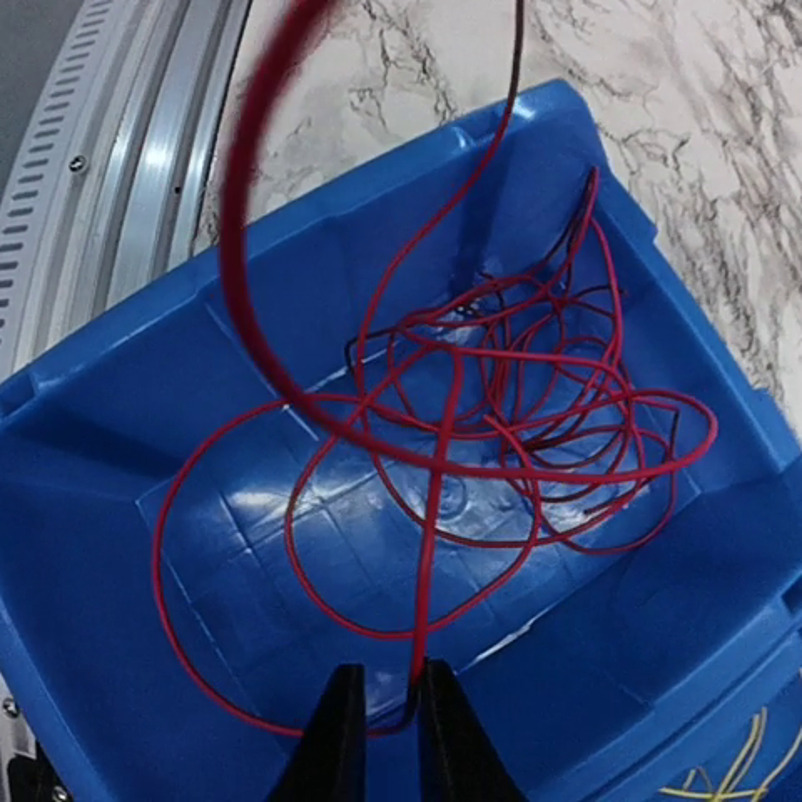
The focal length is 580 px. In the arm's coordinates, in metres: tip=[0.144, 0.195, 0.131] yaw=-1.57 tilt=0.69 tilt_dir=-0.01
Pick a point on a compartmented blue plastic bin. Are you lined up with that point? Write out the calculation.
Compartmented blue plastic bin: at (50, 477)
Going straight down, the gripper lands at: (387, 606)
Offset right in the picture ≈ -0.103 m
Offset up in the picture ≈ 0.042 m
Picture right, in the arm's axes = (cos(yaw), sin(yaw)) = (cos(-1.57), sin(-1.57)) = (0.001, -1.000)
Picture up, in the arm's axes = (-sin(yaw), cos(yaw)) = (1.000, 0.001)
Move = offset right × picture right + offset up × picture up = -0.103 × (0.001, -1.000) + 0.042 × (1.000, 0.001) = (0.042, 0.103) m
New position = tip + move = (0.144, 0.195) + (0.042, 0.103) = (0.186, 0.298) m
Distance to move = √(0.042² + 0.103²) = 0.111 m
Lined up (within 0.02 m)? 0.111 ≥ 0.02, so no
